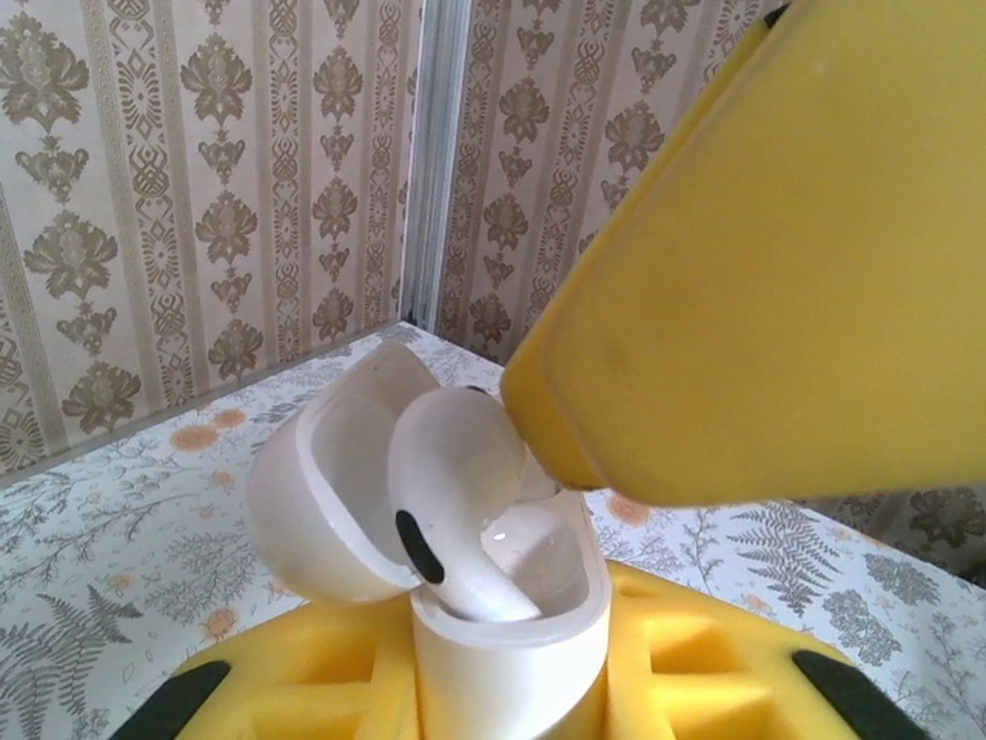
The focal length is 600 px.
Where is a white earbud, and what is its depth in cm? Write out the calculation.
Location: (439, 509)
Opposite edges: (397, 512), (513, 501)
Apparent size = √((513 − 397)² + (512 − 501)²) = 117 px
True size ≈ 1.3 cm
Depth = focal length × true size ÷ apparent size = 600 × 1.3 ÷ 117 = 6.7 cm
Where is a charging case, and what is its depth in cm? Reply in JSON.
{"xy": [509, 679], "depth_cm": 5.4}
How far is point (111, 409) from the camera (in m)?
0.563
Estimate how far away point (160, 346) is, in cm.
58.2
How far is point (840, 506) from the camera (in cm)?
65.1
